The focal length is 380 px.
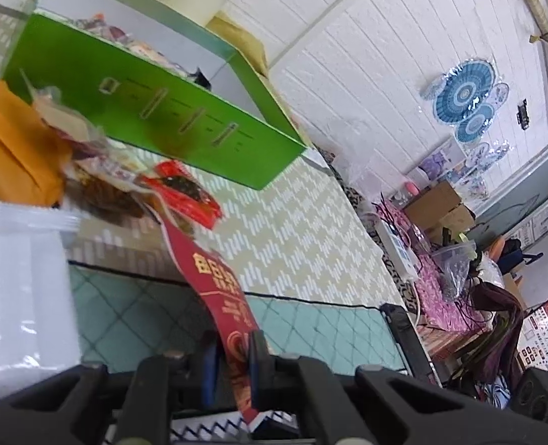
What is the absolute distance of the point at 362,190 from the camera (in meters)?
1.11

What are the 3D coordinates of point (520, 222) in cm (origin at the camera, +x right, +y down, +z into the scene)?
(204.4, -3.3, 262.9)

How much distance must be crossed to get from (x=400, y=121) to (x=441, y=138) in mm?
290

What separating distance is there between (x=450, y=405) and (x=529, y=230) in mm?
3612

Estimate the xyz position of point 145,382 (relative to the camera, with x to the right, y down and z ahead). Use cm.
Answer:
(-3.0, 3.7, 7.9)

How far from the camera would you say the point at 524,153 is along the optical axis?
1.79 meters

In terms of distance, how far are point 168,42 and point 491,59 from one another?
1.24 meters

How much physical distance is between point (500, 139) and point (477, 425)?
1923 mm

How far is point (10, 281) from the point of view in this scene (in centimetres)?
11.5

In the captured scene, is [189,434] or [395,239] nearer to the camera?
[189,434]

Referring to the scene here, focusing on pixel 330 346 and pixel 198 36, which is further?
pixel 198 36

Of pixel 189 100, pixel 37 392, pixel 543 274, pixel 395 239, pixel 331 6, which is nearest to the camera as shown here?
pixel 37 392

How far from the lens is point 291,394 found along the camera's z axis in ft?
0.31

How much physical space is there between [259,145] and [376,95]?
2.971 feet

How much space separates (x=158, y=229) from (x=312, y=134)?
967 millimetres

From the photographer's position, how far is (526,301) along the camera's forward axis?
9.702ft

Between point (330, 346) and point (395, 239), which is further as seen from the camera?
point (395, 239)

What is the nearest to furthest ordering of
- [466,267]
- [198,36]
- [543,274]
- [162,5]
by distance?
[162,5]
[198,36]
[466,267]
[543,274]

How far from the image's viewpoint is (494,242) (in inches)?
102.61

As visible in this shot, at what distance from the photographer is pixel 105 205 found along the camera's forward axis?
0.21 metres

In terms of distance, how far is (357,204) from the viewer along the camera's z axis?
3.398ft

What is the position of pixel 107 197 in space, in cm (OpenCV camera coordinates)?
(-9.9, -1.6, 20.8)

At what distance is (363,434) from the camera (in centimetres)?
6.2
